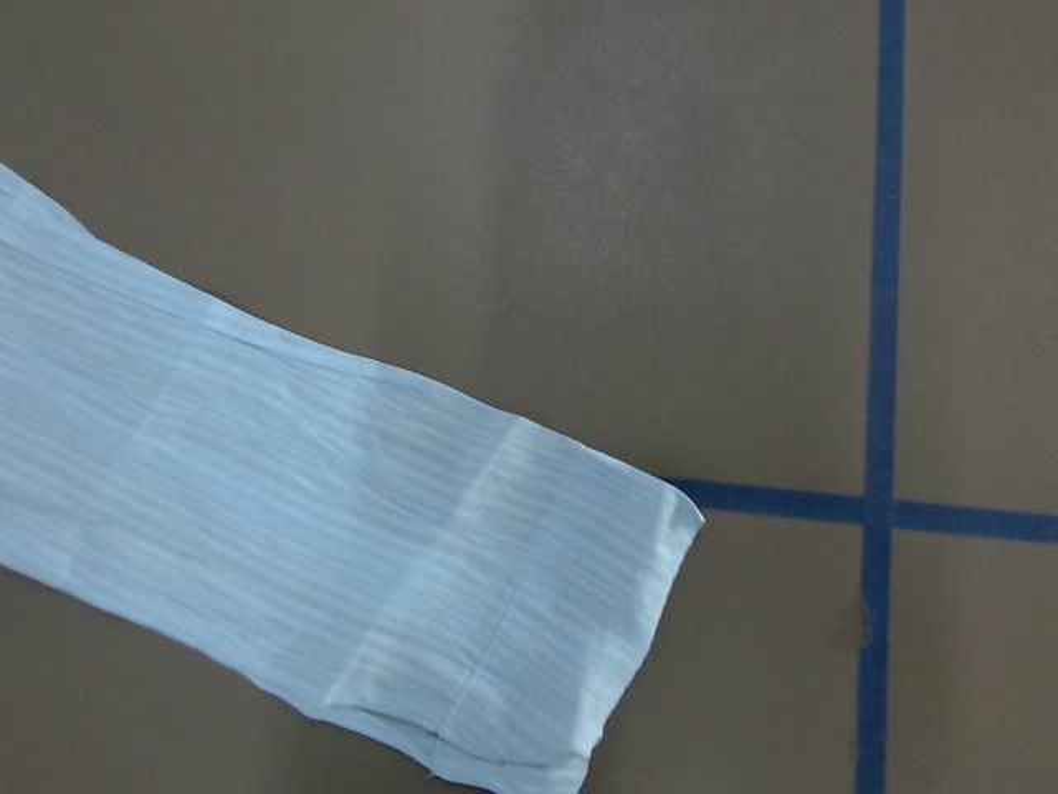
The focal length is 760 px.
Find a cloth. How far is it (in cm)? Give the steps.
Pixel: (414, 561)
Endpoints: (206, 654), (349, 354)
Size in the image = sqrt((349 - 206)**2 + (654 - 354)**2) = 332 px
True size ~ 11.8 cm
Depth = focal length * true size / size in the image = 760 * 11.8 / 332 = 27.0 cm
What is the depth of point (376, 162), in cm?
29.8
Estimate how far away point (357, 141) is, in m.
0.30
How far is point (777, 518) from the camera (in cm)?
27.0
